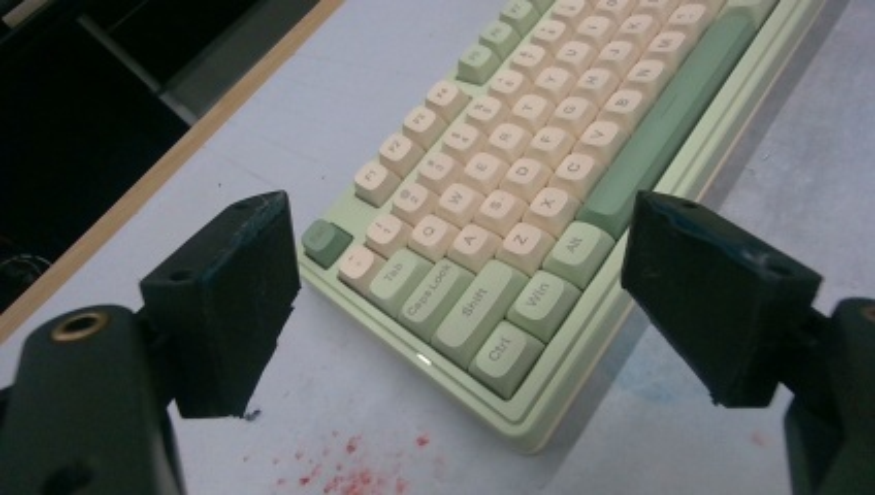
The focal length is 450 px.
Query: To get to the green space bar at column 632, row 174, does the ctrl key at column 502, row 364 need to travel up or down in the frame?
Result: Up.
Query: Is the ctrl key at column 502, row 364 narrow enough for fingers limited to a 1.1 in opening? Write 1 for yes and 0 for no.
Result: 1
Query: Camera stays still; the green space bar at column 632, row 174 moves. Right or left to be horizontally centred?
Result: Left.
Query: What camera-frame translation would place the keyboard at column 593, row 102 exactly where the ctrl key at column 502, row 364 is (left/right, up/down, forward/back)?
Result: Left by 1.9 in, then down by 4.1 in, then back by 1.9 in.
